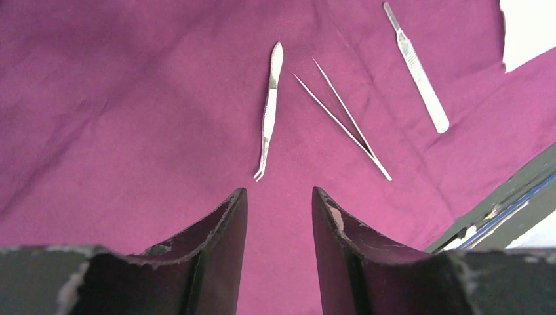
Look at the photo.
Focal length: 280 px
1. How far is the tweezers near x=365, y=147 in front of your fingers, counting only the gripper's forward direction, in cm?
7.9
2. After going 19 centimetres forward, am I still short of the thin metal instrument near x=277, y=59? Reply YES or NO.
NO.
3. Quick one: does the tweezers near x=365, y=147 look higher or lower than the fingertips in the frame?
Higher.
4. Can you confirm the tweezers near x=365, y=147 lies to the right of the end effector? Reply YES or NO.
YES.
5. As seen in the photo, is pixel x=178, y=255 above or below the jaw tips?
Below.
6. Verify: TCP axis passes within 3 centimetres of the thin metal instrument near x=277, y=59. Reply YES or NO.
YES.
